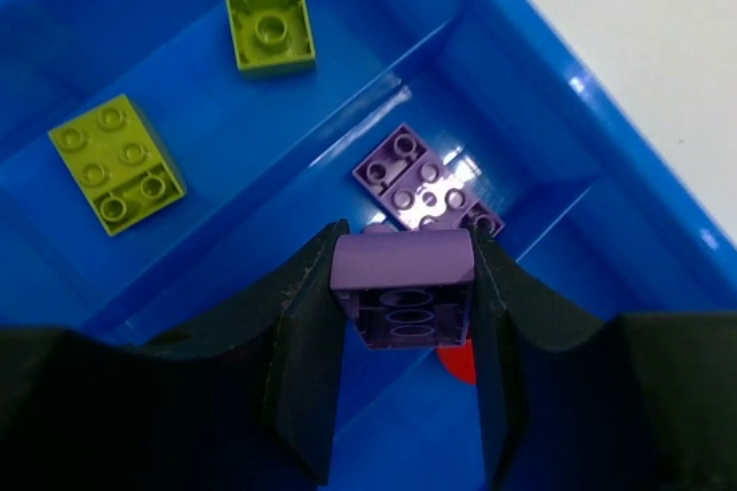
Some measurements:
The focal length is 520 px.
**Actual length of the green brick @ (126, 176), please. Answer in centimeters.**
4.6 centimetres

**Estimate the distance from the camera to the green brick @ (126, 176). Answer in centimeters.**
19.8 centimetres

**For this image, determine the depth of the purple brick @ (407, 178). Answer in centimeters.**
22.0 centimetres

